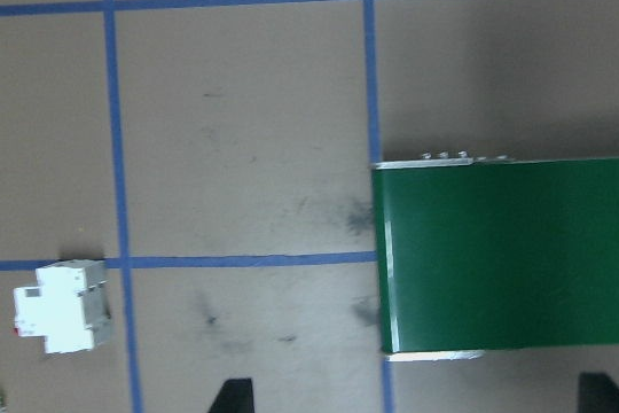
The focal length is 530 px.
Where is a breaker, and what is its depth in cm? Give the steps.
Position in the image: (64, 309)
Edge pixels: (56, 264), (66, 351)
Size in pixels = √((66 - 56)² + (351 - 264)²) = 88 px
True size ≈ 7.8 cm
Distance from the camera = focal length × true size / size in pixels = 530 × 7.8 / 88 = 47.0 cm
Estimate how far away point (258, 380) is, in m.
0.503
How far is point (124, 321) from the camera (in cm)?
50.4
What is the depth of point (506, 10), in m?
0.480
